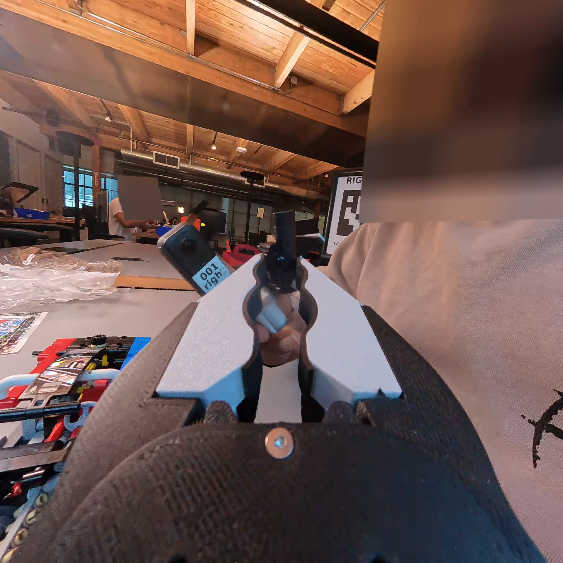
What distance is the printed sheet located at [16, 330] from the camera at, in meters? 0.351
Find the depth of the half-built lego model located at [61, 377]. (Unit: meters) 0.164
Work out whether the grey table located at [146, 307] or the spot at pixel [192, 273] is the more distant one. grey table located at [146, 307]
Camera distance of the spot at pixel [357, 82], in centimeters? 354.9
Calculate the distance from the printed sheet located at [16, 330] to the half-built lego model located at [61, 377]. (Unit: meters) 0.305
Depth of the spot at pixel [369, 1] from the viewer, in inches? 96.1
